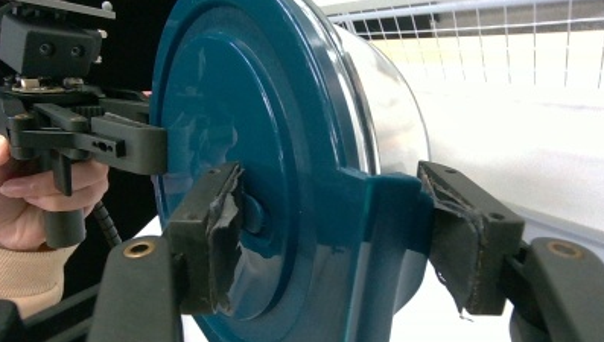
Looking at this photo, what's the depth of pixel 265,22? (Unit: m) Around 0.084 m
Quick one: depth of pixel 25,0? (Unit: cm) Around 15.9 cm
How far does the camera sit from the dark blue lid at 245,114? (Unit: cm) Around 9.6 cm
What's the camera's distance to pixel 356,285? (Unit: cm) Around 6.5 cm
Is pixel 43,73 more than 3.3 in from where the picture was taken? Yes
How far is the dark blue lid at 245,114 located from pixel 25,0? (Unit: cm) Around 15.0 cm
